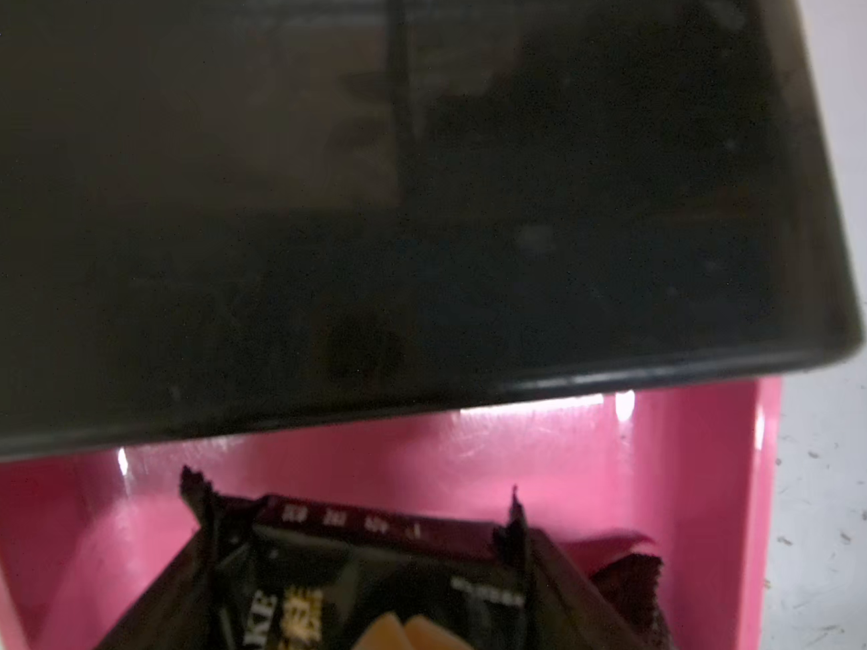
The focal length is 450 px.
Question: lateral offset of the black packet near (314, 600) from the gripper fingers?
Answer: Roughly 1.0 cm to the left for the black packet near (314, 600).

